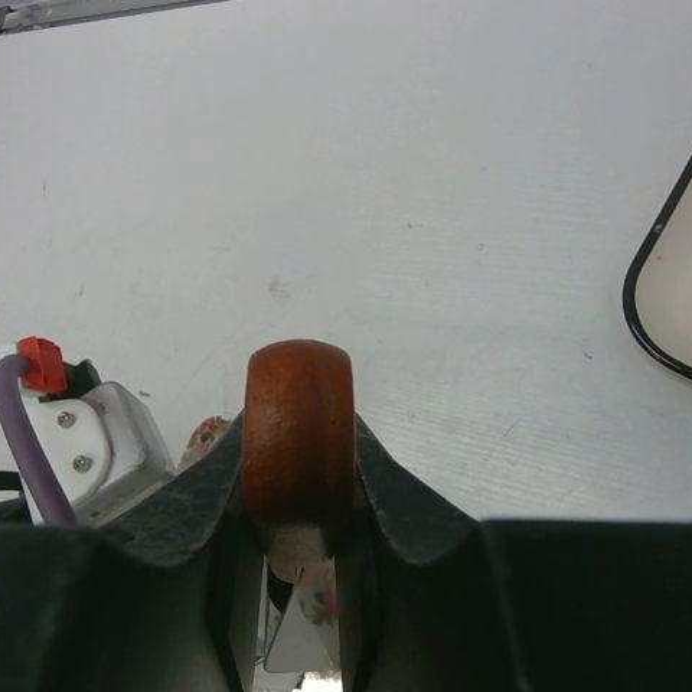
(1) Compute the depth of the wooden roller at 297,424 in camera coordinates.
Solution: About 0.09 m.
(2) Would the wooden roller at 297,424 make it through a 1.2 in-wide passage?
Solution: yes
